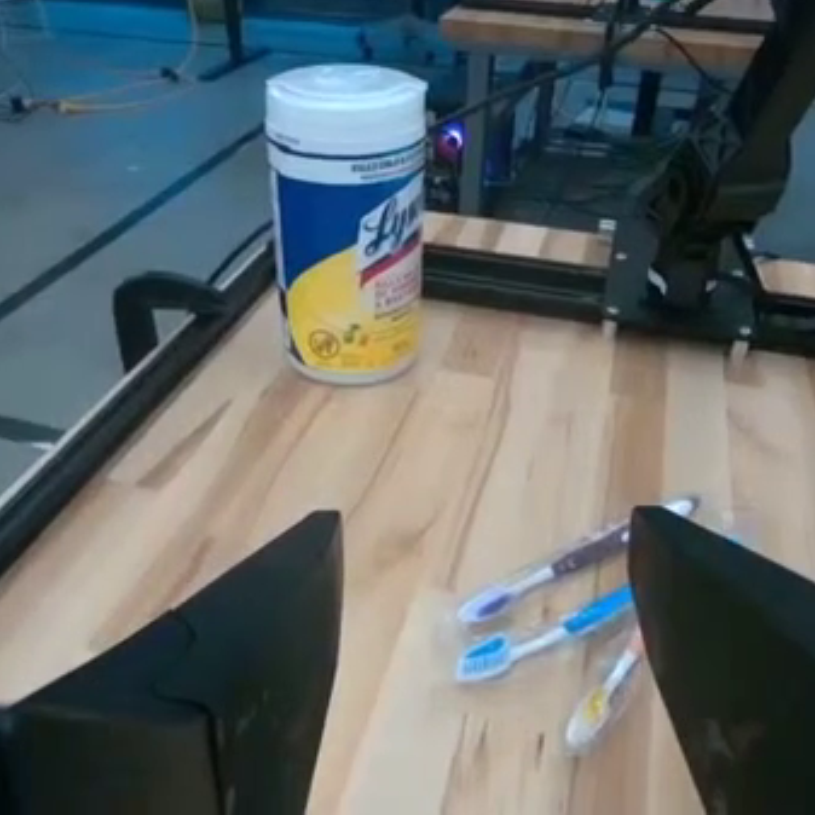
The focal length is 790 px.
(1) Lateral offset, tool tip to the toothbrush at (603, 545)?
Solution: 9.5cm right.
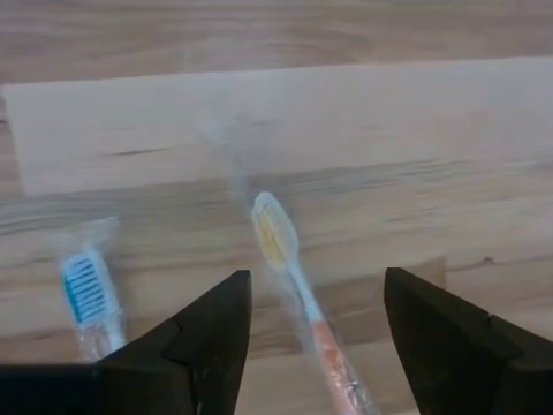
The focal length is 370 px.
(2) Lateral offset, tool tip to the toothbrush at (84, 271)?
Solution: 9.5cm left.
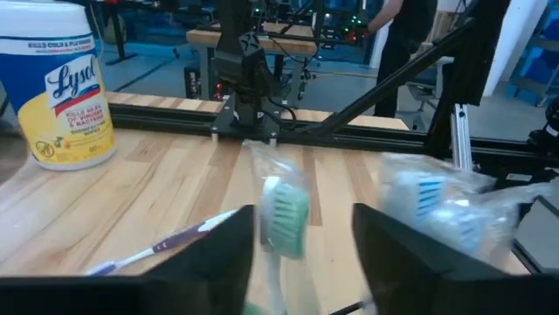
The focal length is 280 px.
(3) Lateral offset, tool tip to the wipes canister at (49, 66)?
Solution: 29.0cm left.
